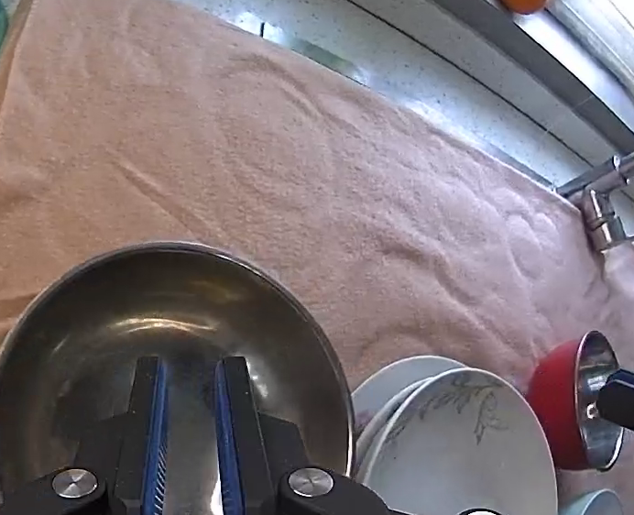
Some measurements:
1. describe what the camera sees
A black gripper with blue-lined fingers is over a big shiny metal bowl on a pinkish-tan cloth, with white floral dishes and a red metal-lined cup or bowl to the right and part of a faucet near a window ledge.
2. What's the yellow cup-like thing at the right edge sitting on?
It's red on the outside, not yellow, and it's sitting on the pinkish-tan cloth.
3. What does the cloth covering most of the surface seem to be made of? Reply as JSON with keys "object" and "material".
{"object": "cloth", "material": "soft fabric, like towel or fleece"}
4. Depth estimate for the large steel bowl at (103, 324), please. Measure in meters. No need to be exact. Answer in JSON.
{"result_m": 0.20}
